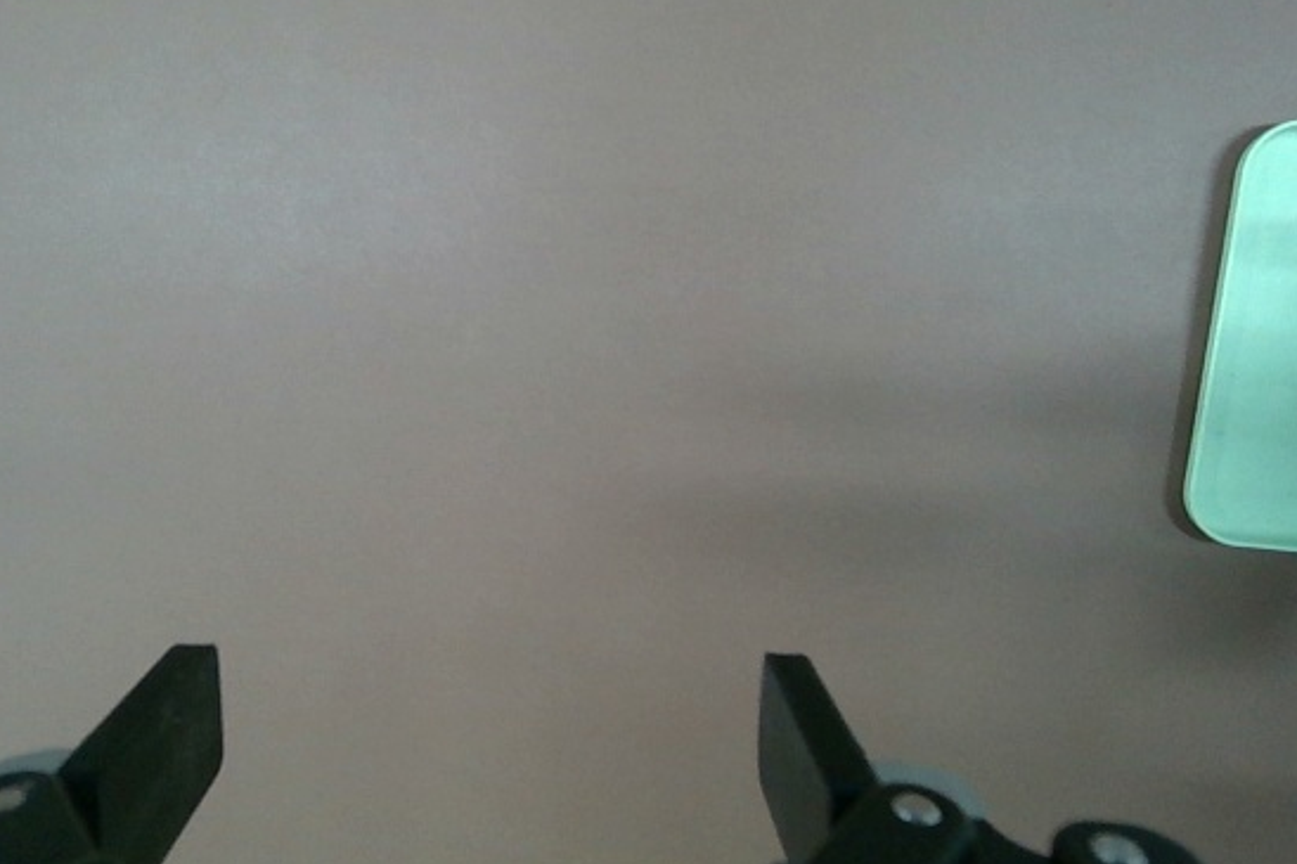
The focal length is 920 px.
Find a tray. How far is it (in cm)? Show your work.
Position in the image: (1253, 349)
Endpoints: (1239, 155), (1239, 547)
Size in pixels = 547 - 155 = 392 px
Real size ≈ 24.7 cm
Distance = focal length · real size / size in pixels = 920 · 24.7 / 392 = 58.0 cm
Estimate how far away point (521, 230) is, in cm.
58.5
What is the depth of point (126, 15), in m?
0.583
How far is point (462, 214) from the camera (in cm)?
58.5
